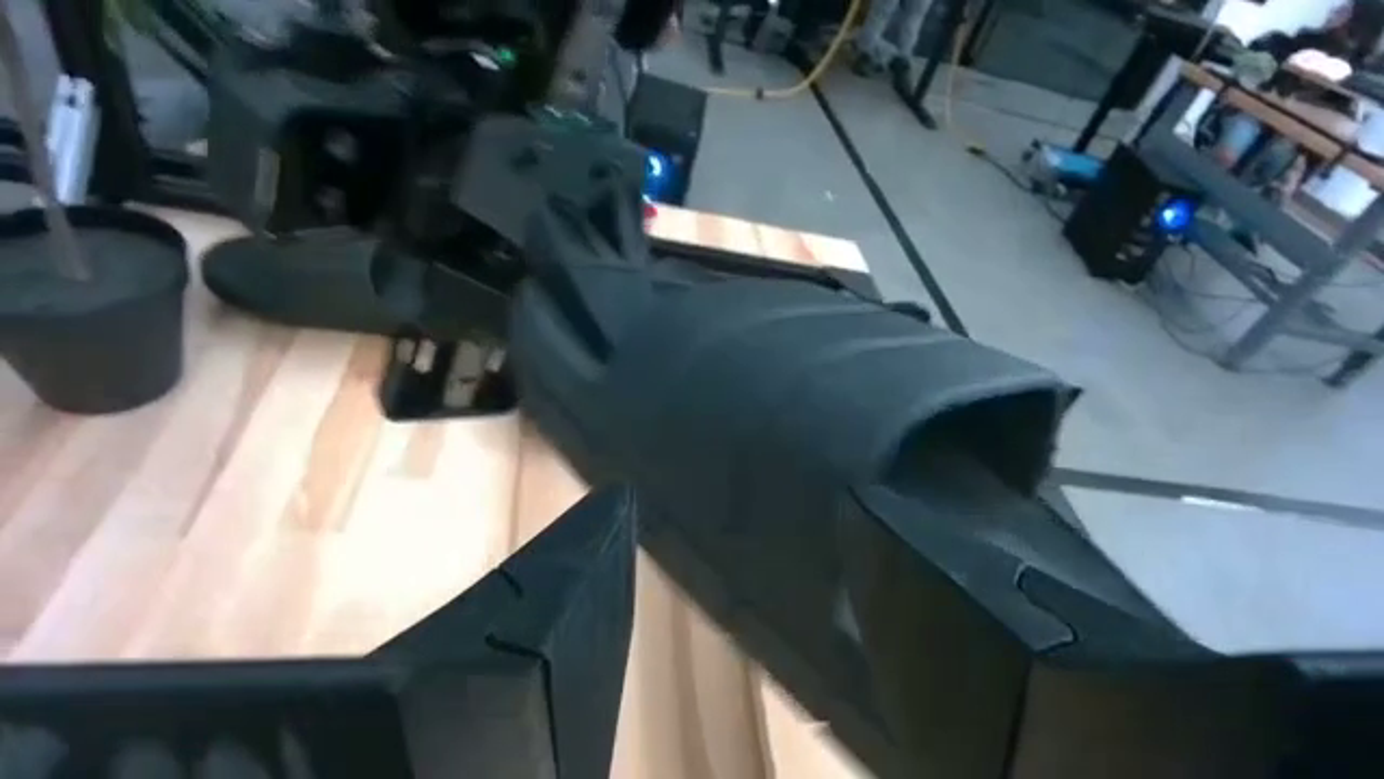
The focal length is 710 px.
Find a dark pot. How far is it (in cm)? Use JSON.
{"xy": [89, 332], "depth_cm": 40.9}
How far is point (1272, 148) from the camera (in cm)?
292.7
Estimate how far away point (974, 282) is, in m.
2.885
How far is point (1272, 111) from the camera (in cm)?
277.6
